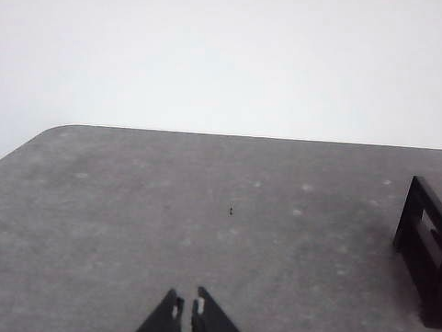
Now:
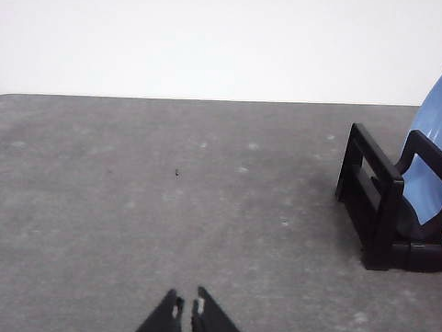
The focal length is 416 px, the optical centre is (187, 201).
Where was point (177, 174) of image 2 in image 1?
[232, 213]
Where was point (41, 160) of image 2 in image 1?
[103, 192]
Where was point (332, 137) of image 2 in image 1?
[388, 182]
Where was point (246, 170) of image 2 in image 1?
[300, 213]
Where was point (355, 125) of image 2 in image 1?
[416, 178]
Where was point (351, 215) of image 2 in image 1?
[410, 268]
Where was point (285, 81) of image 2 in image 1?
[340, 122]
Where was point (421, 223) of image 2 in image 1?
out of view
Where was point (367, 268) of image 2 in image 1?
[426, 325]
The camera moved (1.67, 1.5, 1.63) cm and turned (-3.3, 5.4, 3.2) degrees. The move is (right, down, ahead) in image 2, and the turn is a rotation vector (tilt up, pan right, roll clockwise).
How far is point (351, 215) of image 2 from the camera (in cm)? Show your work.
Match in image 1: (410, 268)
Lens distortion: small
With the camera's turn undone = (410, 268) rotated by (3.3, -5.4, -3.2) degrees = (363, 230)
Parallax in y = 230 - 215 = 15 px
Pixels from centre = 230 - 201 = 29 px
Depth = (focal length * move down - pixels from centre * move ahead) / parallax = (416 * 1.5 - 29 * 1.63) / 15 = (624 - 47.27) / 15 = 576.73 / 15 = 38.4 cm
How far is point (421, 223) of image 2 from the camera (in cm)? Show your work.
Match in image 1: out of view, so can't triangulate
Estimated depth ~ 34.5 cm
